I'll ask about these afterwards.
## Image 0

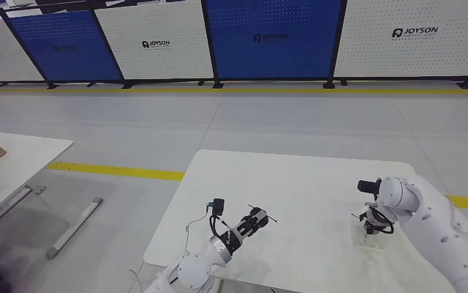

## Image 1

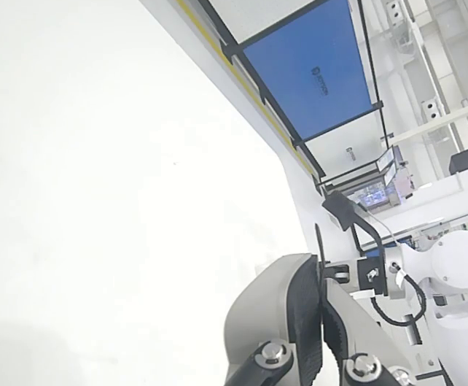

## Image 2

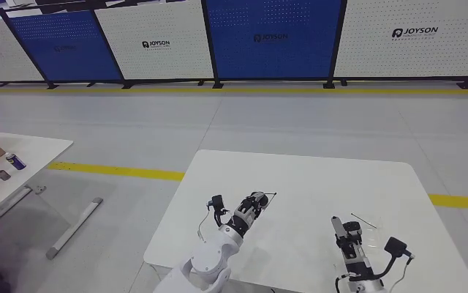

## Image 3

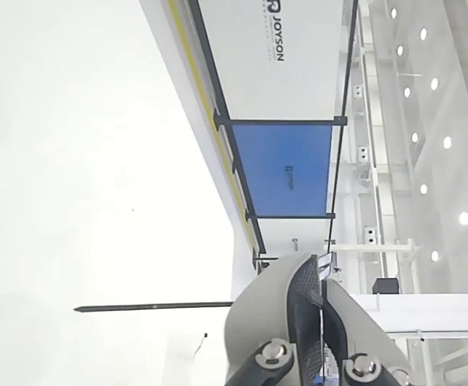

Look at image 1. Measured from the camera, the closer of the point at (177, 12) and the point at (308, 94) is the point at (177, 12).
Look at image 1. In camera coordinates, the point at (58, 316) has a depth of 0.7 feet.
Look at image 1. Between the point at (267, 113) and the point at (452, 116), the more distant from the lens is the point at (452, 116).
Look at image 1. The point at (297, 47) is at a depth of 6.5 feet.
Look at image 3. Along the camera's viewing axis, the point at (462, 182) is 11.7 feet out.
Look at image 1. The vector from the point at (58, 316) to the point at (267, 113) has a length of 7.6 feet.
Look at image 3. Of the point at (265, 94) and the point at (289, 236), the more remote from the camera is the point at (289, 236).
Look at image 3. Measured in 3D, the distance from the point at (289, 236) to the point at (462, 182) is 8.2 feet.
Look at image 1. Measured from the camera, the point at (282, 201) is 2.3 feet away.
